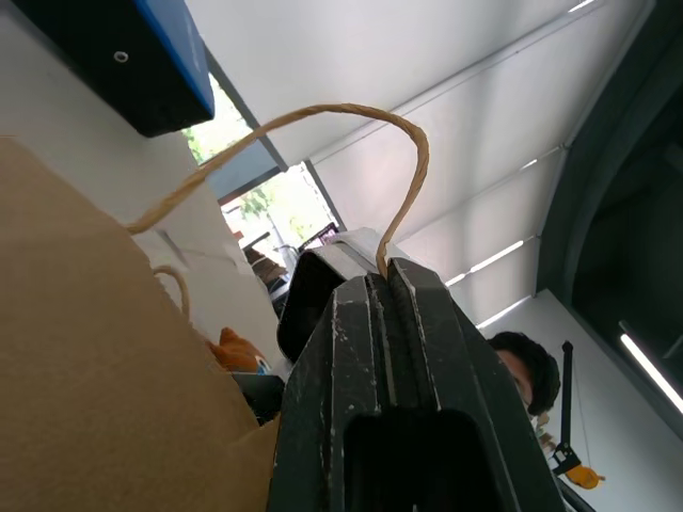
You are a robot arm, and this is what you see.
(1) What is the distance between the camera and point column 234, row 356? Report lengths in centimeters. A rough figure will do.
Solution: 37 cm
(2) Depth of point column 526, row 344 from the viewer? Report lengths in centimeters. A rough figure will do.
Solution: 98 cm
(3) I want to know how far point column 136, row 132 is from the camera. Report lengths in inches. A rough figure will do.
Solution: 21 in
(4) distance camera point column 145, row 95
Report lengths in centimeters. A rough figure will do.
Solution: 49 cm
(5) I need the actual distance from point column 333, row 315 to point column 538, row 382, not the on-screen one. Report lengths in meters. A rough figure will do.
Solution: 1.01 m
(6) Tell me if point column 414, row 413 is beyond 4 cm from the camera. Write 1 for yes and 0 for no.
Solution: 1
